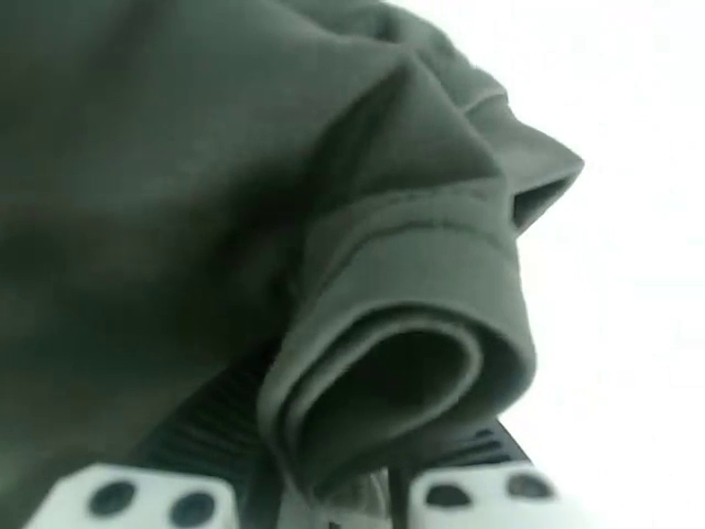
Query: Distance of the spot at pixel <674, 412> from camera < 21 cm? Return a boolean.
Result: true
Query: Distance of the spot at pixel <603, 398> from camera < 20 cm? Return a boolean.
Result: true
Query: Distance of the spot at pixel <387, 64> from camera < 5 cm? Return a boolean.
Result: false
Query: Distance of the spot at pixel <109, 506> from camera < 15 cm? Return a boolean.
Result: true
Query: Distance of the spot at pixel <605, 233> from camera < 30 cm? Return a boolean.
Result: true
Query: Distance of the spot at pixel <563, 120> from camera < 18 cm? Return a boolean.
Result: true
